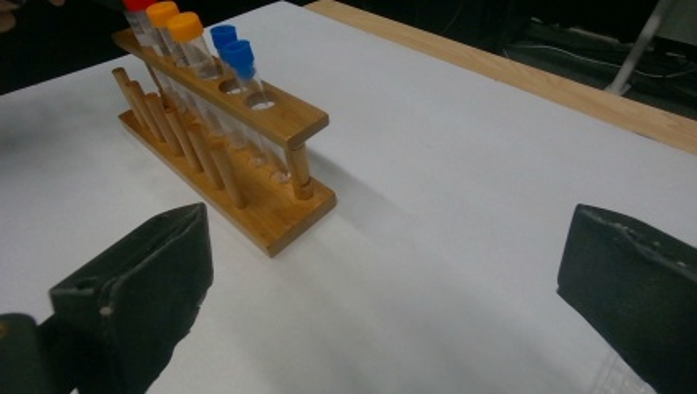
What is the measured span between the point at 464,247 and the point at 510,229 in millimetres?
40

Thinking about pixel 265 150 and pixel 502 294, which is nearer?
pixel 502 294

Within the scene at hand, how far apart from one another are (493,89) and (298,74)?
0.225 metres

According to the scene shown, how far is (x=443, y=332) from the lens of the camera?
8.34 inches

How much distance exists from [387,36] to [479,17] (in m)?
1.147

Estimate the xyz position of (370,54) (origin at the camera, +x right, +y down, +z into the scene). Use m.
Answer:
(0.029, -0.181, 0.456)

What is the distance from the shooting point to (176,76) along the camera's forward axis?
268 millimetres

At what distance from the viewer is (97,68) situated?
460 millimetres

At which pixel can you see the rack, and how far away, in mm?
[272,123], 217 mm

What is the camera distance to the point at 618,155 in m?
0.311

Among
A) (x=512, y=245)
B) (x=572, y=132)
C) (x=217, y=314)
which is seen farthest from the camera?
(x=572, y=132)

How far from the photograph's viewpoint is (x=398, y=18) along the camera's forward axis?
1507mm

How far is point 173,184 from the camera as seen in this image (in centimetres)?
30.6

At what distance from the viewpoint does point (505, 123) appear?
34.8cm

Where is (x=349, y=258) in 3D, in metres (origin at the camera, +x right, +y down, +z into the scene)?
(0.001, 0.043, 0.250)

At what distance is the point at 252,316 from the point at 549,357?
6.91 inches

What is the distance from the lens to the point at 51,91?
1.391ft

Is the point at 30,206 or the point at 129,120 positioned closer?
the point at 30,206
